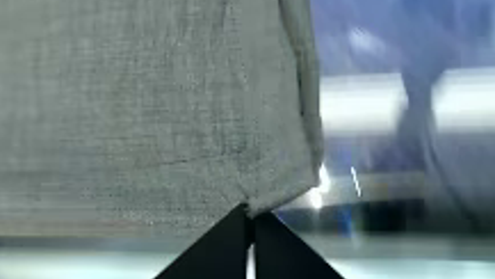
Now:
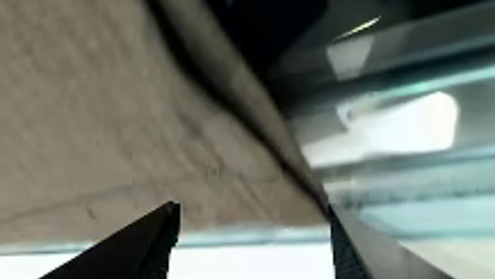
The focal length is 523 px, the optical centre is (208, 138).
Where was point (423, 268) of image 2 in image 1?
on the gripper
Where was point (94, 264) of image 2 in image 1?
on the gripper
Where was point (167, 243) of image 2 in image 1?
on the gripper
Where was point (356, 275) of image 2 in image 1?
on the gripper
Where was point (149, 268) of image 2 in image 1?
on the gripper
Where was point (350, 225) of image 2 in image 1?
on the gripper
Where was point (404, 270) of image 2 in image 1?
on the gripper
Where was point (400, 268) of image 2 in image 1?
on the gripper
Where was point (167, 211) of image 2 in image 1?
on the gripper
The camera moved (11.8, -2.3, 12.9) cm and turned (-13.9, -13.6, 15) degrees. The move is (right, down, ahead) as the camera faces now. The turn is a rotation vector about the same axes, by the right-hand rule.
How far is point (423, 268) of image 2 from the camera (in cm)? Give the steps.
In image 1: it moves with the camera, so can't triangulate
Estimated depth ≈ 11.8 cm
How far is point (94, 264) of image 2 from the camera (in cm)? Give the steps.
In image 1: it moves with the camera, so can't triangulate
Estimated depth ≈ 12.0 cm
